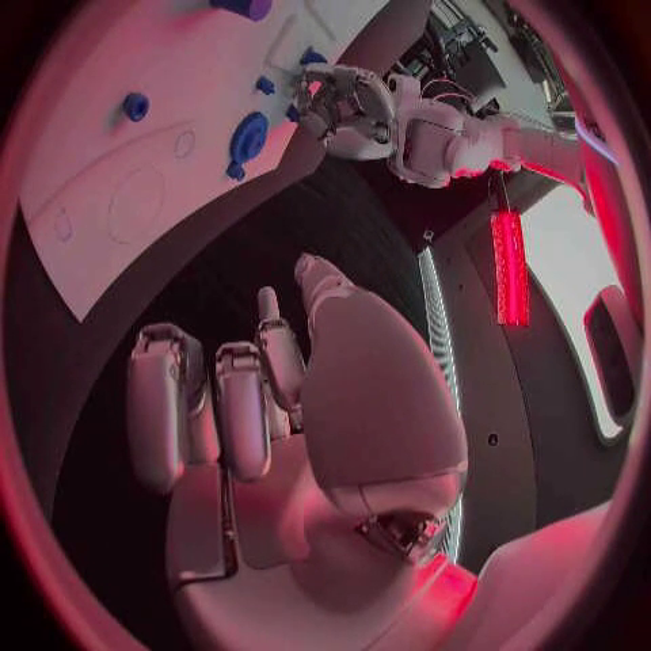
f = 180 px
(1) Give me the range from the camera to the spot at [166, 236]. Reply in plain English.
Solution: Its depth is about 17.8 centimetres.
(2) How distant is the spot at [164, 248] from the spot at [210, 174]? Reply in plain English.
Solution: Best guess: 10.2 centimetres.
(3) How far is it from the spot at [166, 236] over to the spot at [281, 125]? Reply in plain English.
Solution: It's about 22.8 centimetres.
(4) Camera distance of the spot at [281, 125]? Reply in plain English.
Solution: Roughly 23.1 centimetres.
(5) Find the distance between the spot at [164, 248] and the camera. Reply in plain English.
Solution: Maybe 18.7 centimetres.
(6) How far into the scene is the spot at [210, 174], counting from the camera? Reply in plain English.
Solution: The camera is 17.6 centimetres from the spot at [210, 174].
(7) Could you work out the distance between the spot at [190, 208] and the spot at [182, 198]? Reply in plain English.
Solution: Approximately 2.7 centimetres.
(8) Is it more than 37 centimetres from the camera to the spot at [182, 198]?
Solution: no
